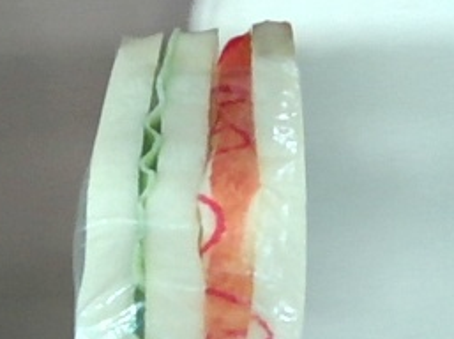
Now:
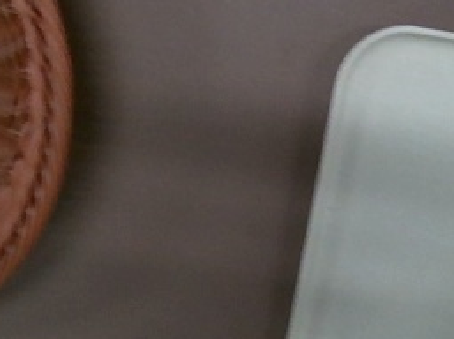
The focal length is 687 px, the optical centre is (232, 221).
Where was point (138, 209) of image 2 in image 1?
out of view
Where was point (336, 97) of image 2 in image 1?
hidden
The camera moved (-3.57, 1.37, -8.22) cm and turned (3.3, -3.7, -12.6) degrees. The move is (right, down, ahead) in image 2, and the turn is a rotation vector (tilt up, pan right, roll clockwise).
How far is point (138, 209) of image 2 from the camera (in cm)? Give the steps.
Same point in image 1: out of view, so can't triangulate
Depth by eye ≈ 39.9 cm
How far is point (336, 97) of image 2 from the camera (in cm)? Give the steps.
Same point in image 1: hidden, so can't triangulate
Depth by eye ≈ 36.0 cm
